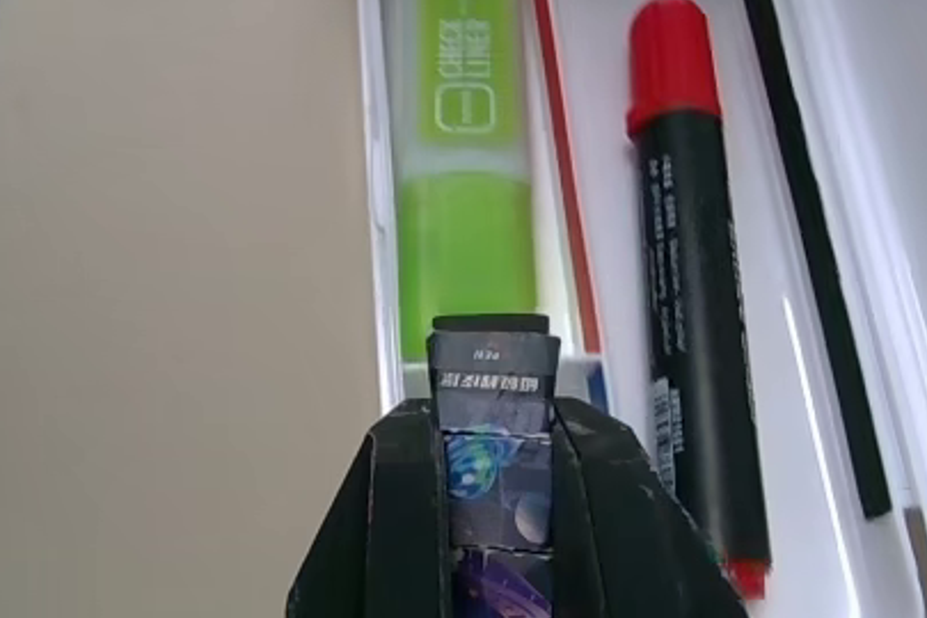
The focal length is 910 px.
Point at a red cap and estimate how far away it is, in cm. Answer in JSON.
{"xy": [671, 65], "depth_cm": 18.1}
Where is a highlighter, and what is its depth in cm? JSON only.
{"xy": [463, 168], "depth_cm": 17.3}
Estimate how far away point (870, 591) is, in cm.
15.1
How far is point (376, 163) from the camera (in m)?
0.178
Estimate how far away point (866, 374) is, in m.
0.161
